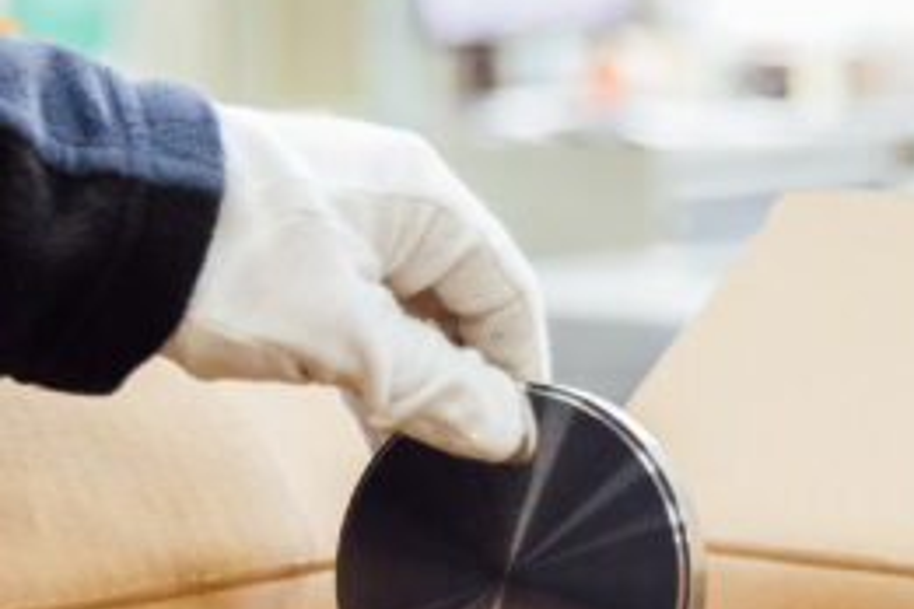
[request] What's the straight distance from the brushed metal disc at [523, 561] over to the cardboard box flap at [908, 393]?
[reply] Straight line: 6.6 inches.
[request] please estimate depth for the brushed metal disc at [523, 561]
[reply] 46.3 inches from the camera.
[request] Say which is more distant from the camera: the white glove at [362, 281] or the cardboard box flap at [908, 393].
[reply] Probably the cardboard box flap.
